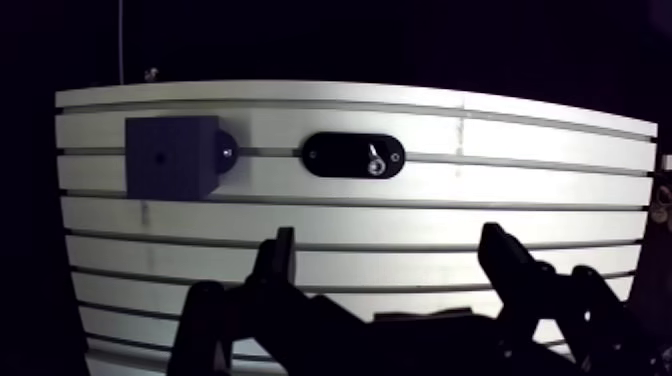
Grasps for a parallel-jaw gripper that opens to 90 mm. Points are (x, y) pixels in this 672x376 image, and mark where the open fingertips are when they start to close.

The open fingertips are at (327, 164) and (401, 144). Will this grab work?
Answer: No

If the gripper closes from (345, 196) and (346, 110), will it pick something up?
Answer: Yes

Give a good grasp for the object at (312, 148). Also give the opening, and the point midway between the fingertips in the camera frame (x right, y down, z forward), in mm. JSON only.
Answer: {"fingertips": [[350, 187], [355, 121]], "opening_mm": 68, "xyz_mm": [32, -38, 388]}

